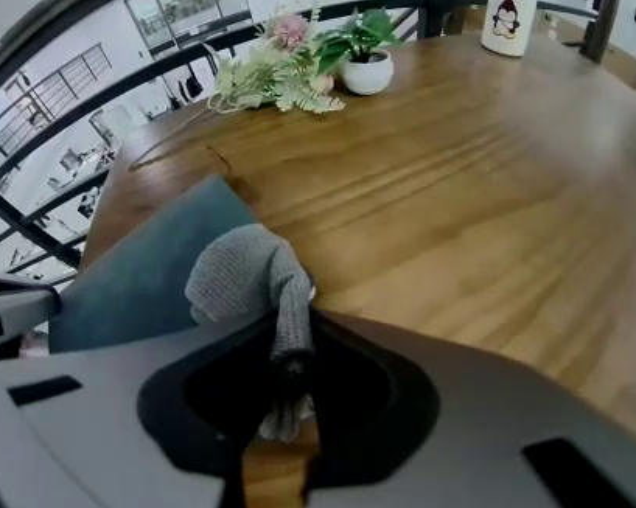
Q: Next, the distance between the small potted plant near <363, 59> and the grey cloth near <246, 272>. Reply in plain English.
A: I get 9.7 inches.
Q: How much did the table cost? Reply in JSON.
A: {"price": null, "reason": "can't tell from the photo"}
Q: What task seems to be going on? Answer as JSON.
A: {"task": "wiping or handling a cloth at a wooden table"}
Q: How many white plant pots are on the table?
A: Just one
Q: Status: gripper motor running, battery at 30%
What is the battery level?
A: 30%
